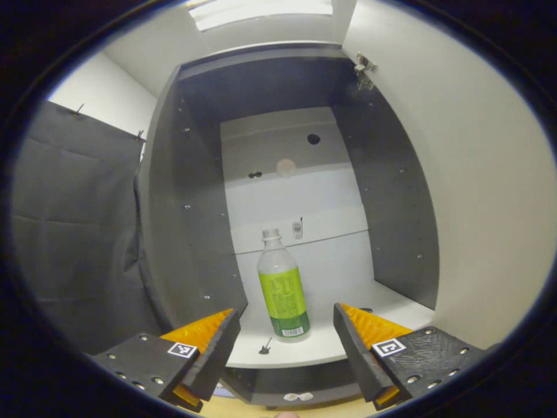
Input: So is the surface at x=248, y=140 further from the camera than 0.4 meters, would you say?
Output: Yes.
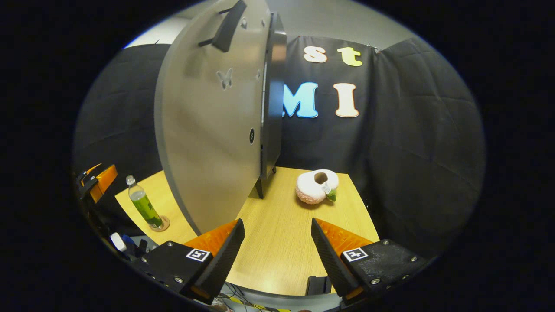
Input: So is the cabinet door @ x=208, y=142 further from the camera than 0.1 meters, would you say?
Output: Yes.
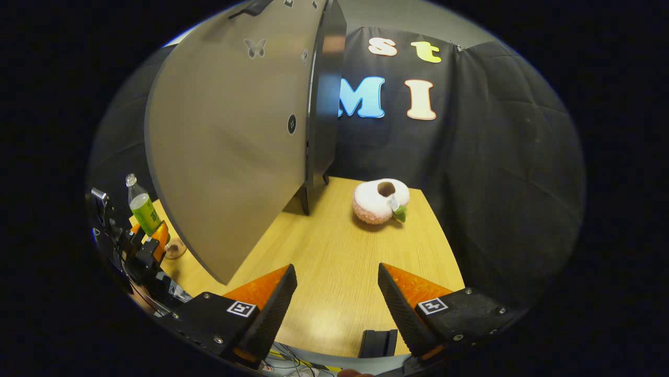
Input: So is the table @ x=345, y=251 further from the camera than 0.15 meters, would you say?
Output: Yes.
